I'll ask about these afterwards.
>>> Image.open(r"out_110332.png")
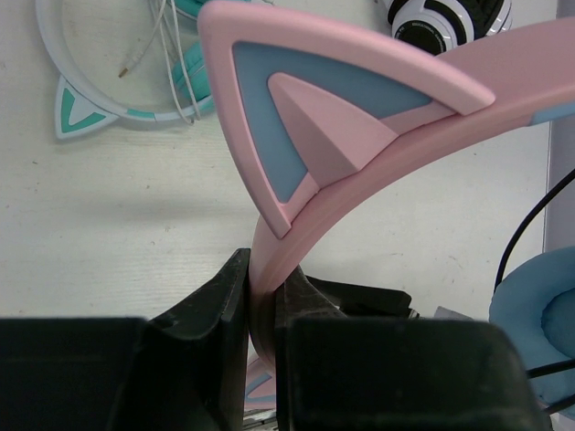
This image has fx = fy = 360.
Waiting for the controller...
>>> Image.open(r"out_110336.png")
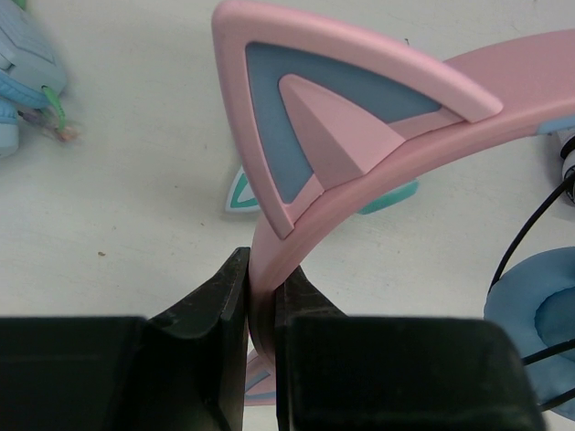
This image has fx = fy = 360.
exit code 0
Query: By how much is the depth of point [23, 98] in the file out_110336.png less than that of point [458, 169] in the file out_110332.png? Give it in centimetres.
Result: 23.5
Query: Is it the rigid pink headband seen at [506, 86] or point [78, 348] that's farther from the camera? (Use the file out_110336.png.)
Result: rigid pink headband seen at [506, 86]
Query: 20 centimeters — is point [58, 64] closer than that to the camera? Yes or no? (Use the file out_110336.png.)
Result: no
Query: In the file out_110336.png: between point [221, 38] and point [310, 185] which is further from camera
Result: point [310, 185]
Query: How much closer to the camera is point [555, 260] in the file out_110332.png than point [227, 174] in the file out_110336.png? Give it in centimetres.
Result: 20.6
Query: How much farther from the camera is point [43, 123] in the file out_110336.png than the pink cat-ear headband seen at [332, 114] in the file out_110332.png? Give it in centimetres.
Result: 27.0
